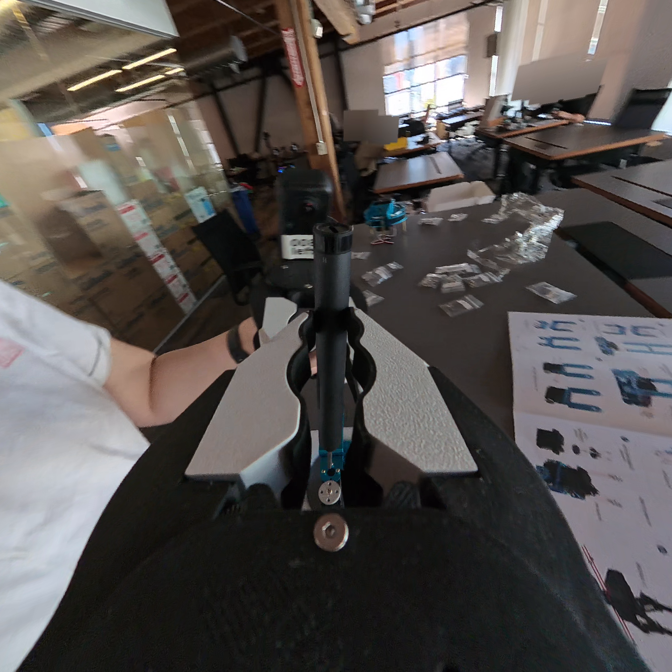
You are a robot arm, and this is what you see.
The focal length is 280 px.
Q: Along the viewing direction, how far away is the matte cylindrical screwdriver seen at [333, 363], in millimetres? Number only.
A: 149
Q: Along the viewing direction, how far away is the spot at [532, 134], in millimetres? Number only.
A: 3047
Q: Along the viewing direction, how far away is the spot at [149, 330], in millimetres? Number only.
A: 2645
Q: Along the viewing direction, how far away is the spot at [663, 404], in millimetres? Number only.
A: 292
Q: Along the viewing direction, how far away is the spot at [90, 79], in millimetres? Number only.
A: 3343
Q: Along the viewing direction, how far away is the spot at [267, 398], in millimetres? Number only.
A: 83
